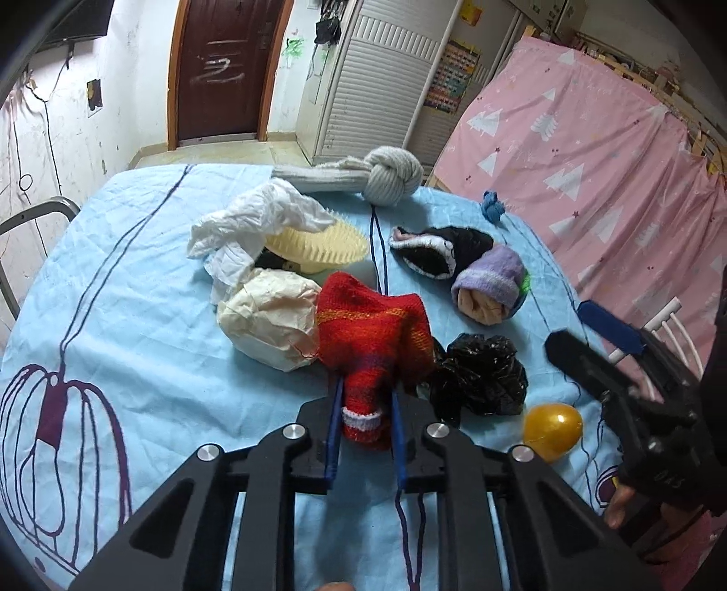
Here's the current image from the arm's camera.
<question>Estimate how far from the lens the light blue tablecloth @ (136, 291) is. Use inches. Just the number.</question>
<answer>5.3</answer>
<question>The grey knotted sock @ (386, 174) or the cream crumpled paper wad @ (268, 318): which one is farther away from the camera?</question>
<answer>grey knotted sock</answer>
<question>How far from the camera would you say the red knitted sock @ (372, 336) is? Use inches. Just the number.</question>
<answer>4.3</answer>
